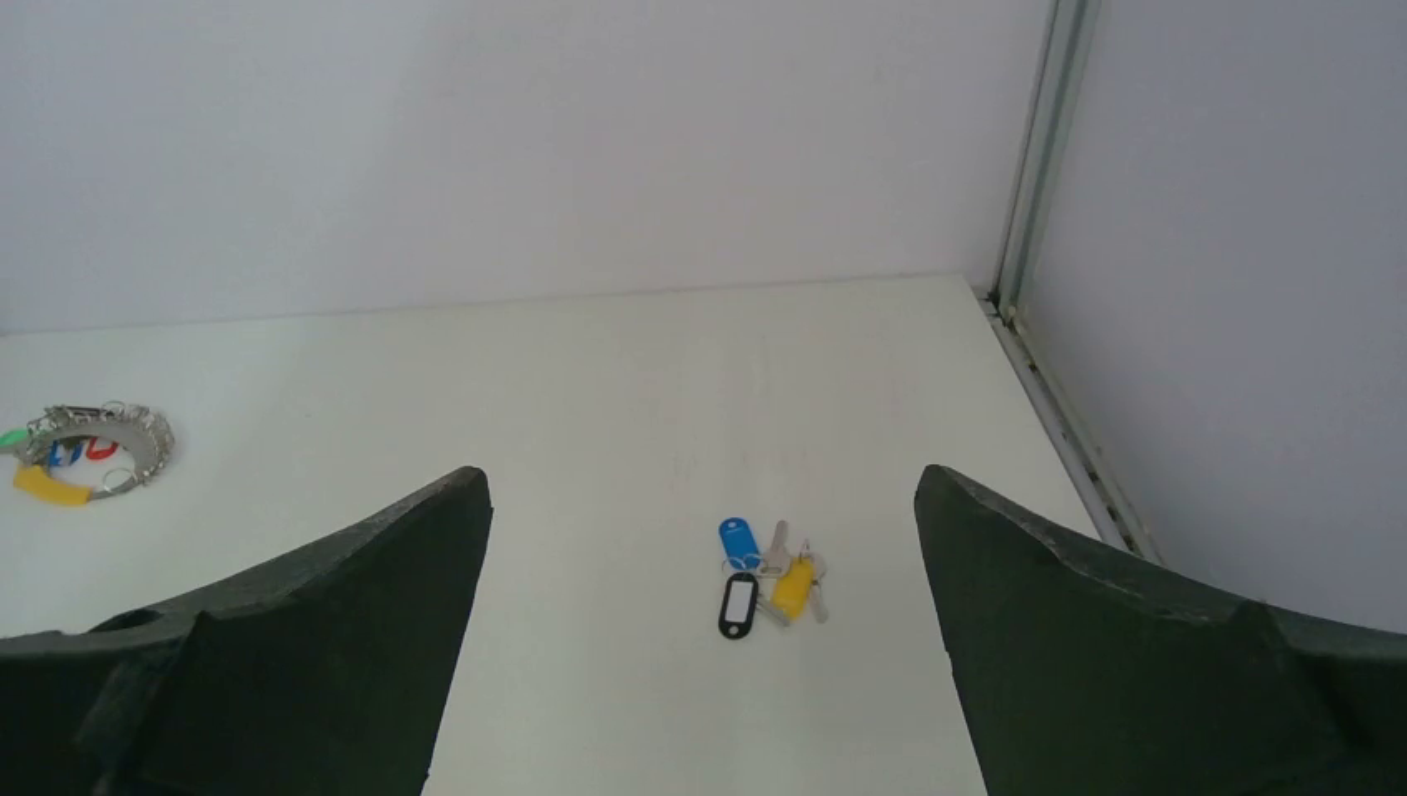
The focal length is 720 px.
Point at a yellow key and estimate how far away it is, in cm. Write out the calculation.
Location: (793, 584)
Edges: (784, 610), (804, 560)
Size in pixels = sqrt((804 - 784)^2 + (610 - 560)^2) = 54 px
Actual size ≈ 3.8 cm
Distance from the camera = focal length * actual size / size in pixels = 720 * 3.8 / 54 = 50.7 cm
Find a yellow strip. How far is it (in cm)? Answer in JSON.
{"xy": [50, 490], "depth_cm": 60.4}
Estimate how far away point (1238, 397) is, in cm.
43.4
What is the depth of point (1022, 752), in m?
0.100
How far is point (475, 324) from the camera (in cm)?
75.8
